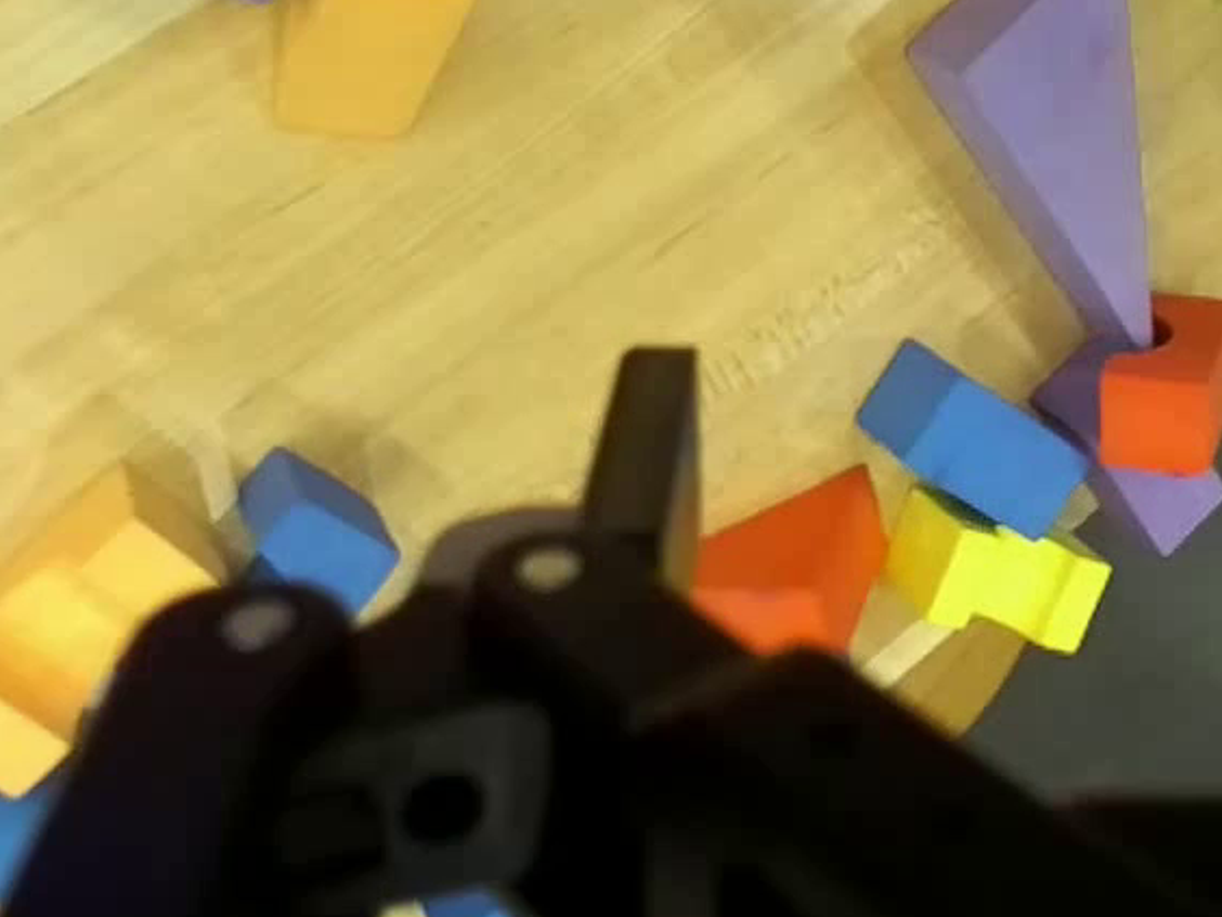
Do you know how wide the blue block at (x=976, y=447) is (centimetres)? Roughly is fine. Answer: Just about 4 centimetres.
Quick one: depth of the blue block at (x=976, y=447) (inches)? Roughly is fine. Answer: Close to 21 inches.
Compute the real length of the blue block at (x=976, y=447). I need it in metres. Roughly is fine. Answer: close to 0.08 metres
